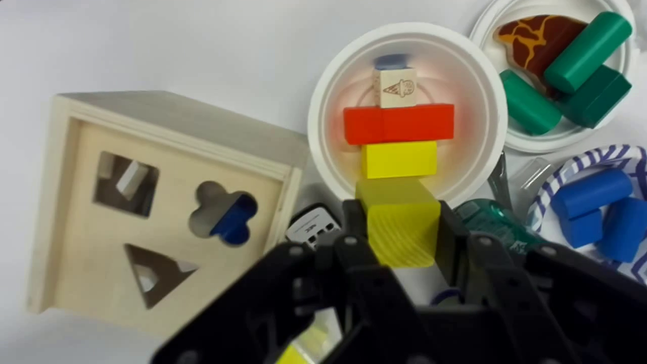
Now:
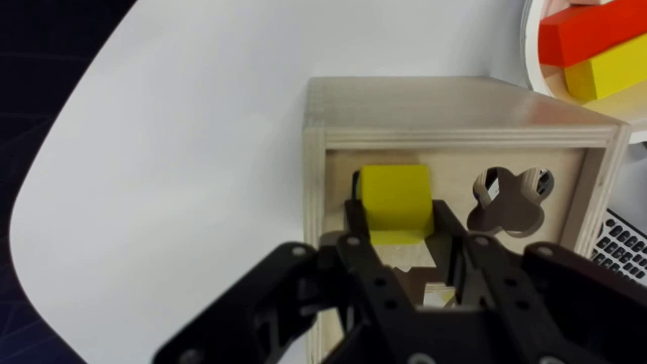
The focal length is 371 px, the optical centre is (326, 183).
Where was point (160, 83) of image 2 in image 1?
[38, 45]
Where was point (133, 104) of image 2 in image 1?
[8, 54]
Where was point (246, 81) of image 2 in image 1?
[112, 70]
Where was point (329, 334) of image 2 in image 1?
[51, 276]
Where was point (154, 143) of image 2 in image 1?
[15, 92]
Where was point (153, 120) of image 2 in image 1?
[21, 73]
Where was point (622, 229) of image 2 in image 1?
hidden
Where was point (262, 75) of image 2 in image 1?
[127, 70]
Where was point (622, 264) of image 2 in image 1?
hidden
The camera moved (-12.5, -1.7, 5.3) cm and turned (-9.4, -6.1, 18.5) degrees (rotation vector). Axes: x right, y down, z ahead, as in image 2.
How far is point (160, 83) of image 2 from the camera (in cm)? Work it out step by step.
Same point in image 1: (38, 45)
Lens distortion: small
Without the rotation = (38, 45) rotated by (9.4, 6.1, -18.5) degrees = (47, 80)
Shift in x = 47 − 160 = -113 px
Pixels from centre = 47 − 326 = -279 px
Depth = (focal length × move right − pixels from centre × move ahead) ÷ shift = (371 × (-12.5) − (-279) × 5.3) ÷ (-113) = (-4637.5 − (-1478.7)) ÷ (-113) = -3158.8 ÷ (-113) = 28.0 cm
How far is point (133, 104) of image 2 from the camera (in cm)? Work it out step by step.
Same point in image 1: (8, 54)
Lens distortion: small
Without the rotation = (8, 54) rotated by (9.4, 6.1, -18.5) degrees = (26, 98)
Shift in x = 26 − 133 = -107 px
Pixels from centre = 26 − 326 = -300 px
Depth = (focal length × move right − pixels from centre × move ahead) ÷ shift = (371 × (-12.5) − (-300) × 5.3) ÷ (-107) = (-4637.5 − (-1590)) ÷ (-107) = -3047.5 ÷ (-107) = 28.5 cm
